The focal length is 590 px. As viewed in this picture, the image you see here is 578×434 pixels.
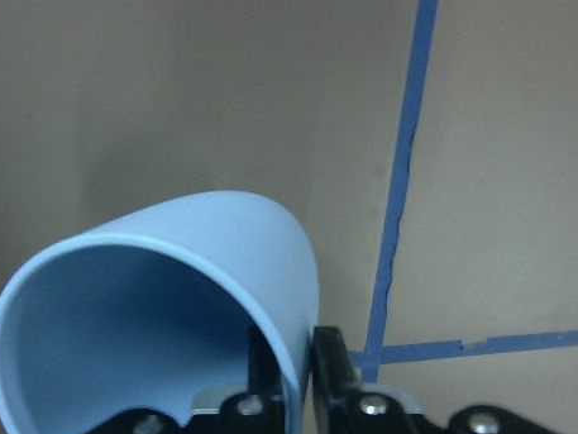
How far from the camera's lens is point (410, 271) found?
0.29 m

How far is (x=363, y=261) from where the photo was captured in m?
0.28

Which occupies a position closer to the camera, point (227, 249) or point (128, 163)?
point (227, 249)

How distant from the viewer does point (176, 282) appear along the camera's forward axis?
0.775ft

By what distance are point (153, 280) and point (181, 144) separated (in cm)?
5.4

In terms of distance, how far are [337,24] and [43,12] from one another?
11.3 cm

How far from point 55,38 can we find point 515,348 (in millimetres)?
279

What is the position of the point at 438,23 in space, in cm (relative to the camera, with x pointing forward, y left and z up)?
(26.1, -6.4, 8.4)

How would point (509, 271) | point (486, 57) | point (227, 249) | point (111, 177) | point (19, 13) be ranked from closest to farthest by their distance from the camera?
point (227, 249) < point (19, 13) < point (111, 177) < point (486, 57) < point (509, 271)

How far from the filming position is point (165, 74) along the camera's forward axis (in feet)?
0.72

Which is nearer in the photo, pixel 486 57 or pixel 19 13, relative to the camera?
pixel 19 13

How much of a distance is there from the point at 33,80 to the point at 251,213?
3.51 inches

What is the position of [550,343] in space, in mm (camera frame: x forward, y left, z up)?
(343, -148, -72)

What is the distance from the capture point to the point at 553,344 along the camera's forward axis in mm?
345

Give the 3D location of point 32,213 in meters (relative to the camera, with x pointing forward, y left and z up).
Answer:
(0.213, 0.095, 0.001)

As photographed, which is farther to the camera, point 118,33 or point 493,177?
point 493,177

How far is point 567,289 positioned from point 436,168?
120 mm

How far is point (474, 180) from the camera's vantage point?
11.48 inches

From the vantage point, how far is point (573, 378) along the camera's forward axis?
359mm

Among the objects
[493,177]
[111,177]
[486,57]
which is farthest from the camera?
[493,177]

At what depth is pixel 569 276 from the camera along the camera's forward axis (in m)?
0.34

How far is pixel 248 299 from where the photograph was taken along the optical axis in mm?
134

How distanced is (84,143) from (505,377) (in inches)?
10.16
